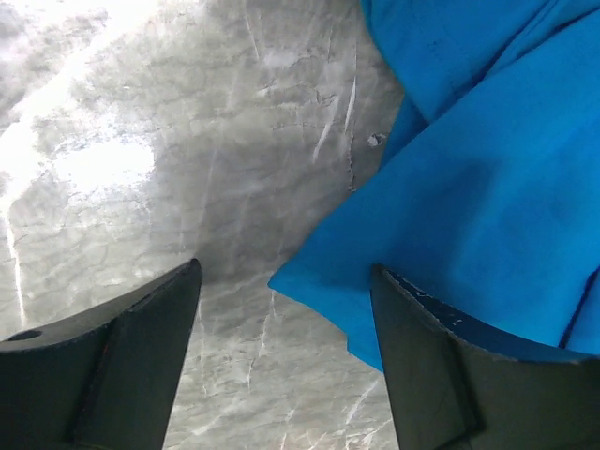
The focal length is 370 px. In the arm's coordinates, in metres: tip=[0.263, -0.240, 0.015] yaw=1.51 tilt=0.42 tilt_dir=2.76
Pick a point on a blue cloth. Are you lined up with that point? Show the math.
Blue cloth: pixel (480, 206)
Spot straight below the gripper: (283, 266)
Gap right in the picture ~ 0.060 m
Gap up in the picture ~ 0.039 m
Picture right, in the arm's axes = (cos(yaw), sin(yaw)) = (cos(1.51), sin(1.51)) = (0.061, 0.998)
Picture up, in the arm's axes = (-sin(yaw), cos(yaw)) = (-0.998, 0.061)
Move = gap right * picture right + gap up * picture up = 0.060 * (0.061, 0.998) + 0.039 * (-0.998, 0.061) = (-0.035, 0.062) m
Goal = tip + move = (0.263, -0.240) + (-0.035, 0.062) = (0.228, -0.178) m
Length of the move = sqrt((-0.035)**2 + 0.062**2) = 0.071 m
Lined up (within 0.02 m)? 0.071 >= 0.02, so no
